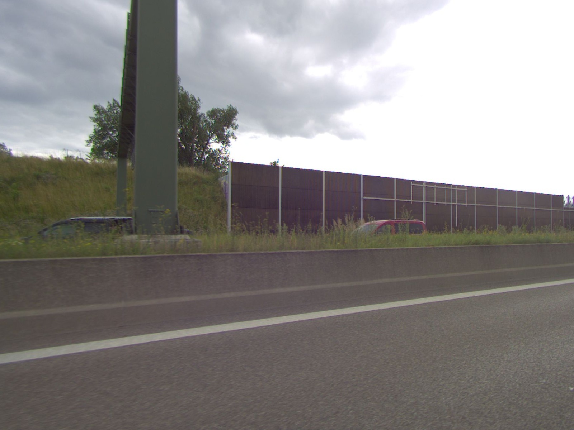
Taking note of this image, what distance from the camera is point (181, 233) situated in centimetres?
664

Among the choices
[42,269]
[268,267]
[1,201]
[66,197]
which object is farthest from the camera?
[66,197]

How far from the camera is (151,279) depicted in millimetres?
5182

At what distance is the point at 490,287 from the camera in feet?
24.4

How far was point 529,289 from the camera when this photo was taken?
741cm

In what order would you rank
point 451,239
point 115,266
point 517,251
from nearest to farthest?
point 115,266
point 451,239
point 517,251

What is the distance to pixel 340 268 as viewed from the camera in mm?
6654

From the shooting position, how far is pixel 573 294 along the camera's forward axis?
6.82 m

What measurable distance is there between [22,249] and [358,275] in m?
5.25

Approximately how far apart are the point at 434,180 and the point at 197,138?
152 feet

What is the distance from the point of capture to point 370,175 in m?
39.7

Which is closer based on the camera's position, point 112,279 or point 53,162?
point 112,279

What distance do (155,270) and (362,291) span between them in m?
3.72

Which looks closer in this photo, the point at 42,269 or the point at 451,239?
the point at 42,269

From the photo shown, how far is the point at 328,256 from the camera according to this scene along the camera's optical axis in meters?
6.55

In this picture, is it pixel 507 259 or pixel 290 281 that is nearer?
pixel 290 281

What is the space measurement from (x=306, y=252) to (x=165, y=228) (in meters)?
2.85

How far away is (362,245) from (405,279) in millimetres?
1145

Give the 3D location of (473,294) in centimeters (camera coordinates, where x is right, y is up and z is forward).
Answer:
(375, -154, 682)

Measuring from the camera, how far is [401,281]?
283 inches

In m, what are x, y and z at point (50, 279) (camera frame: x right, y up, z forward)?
(-2.98, -0.79, 4.69)

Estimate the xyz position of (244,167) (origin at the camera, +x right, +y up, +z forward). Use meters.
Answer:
(-3.86, 4.25, 33.10)

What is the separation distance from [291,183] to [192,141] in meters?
43.1
